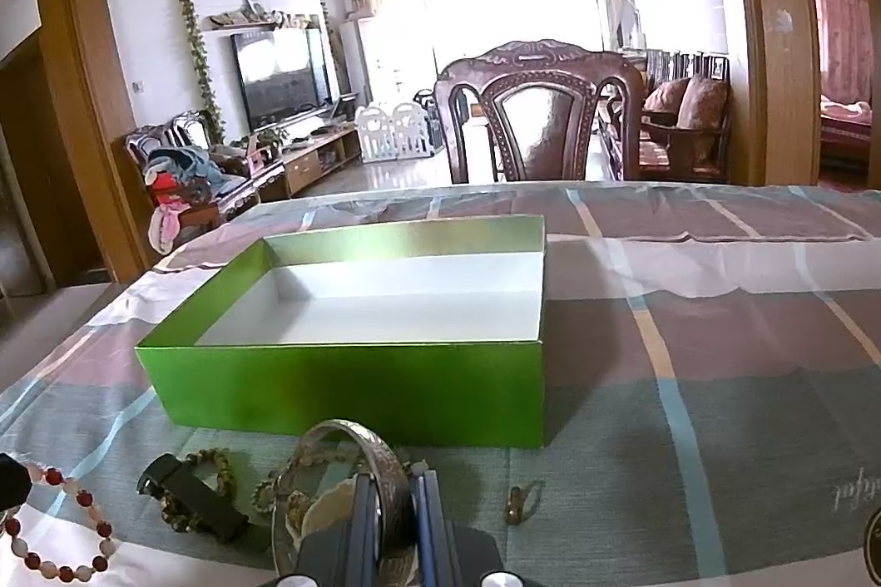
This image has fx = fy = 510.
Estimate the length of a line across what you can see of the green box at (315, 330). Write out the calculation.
True size: about 30.0 cm
Edge pixels: (154, 329), (541, 332)
Apparent size = sqrt((541 - 154)^2 + (332 - 329)^2) = 387 px
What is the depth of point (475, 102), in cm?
100.8
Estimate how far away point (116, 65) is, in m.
2.62
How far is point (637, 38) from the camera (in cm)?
429.9
